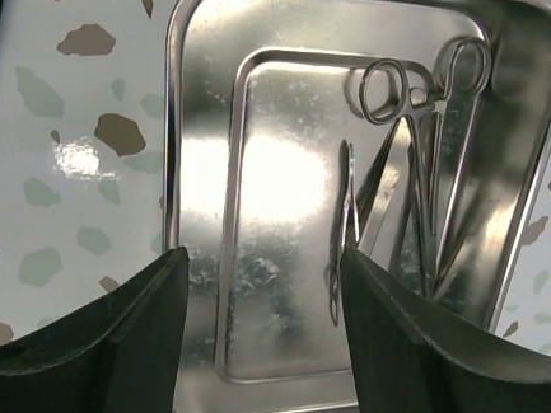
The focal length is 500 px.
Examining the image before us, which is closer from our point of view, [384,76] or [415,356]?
[415,356]

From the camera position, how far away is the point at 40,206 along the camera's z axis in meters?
0.207

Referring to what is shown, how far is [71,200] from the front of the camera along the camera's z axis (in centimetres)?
21.0

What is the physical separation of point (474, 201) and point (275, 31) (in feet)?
0.438

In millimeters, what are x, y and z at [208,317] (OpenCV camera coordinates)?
(-34, 55, 250)

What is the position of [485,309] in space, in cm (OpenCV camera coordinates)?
(10.4, 5.1, 24.9)

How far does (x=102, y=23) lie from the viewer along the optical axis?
0.187m

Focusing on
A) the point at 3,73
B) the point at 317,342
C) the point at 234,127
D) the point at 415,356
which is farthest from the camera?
the point at 317,342

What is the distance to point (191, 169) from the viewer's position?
21.8cm

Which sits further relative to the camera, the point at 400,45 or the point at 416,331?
the point at 400,45

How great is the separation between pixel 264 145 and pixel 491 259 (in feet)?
0.406

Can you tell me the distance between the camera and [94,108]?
0.198 meters

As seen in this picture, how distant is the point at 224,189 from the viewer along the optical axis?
226 mm

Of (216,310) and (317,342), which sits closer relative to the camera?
(216,310)

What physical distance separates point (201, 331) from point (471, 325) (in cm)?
18.2

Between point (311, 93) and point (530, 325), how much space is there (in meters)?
0.215

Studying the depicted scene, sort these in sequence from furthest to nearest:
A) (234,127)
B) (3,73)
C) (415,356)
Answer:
(234,127)
(3,73)
(415,356)

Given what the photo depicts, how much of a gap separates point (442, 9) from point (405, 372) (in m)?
0.185

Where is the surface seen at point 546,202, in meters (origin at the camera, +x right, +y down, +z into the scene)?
(0.152, -0.002, 0.280)

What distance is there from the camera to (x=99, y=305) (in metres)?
0.099

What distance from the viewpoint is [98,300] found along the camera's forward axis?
102 millimetres

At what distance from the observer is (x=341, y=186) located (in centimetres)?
24.1

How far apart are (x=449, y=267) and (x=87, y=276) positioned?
18.8 centimetres
